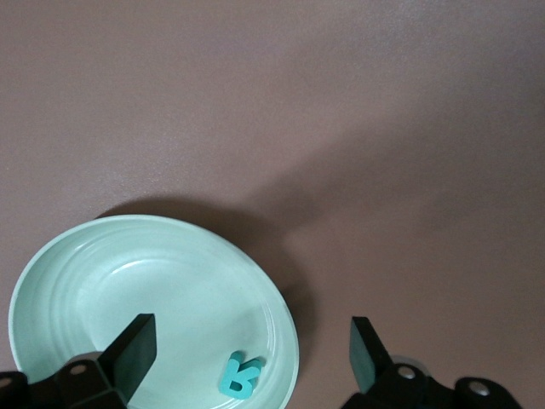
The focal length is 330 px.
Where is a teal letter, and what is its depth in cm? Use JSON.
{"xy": [239, 375], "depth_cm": 24.3}
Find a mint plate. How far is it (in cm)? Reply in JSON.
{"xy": [51, 280], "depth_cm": 22.9}
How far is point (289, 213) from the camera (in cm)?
22.1
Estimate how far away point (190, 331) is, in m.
0.245
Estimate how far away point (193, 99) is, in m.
0.204
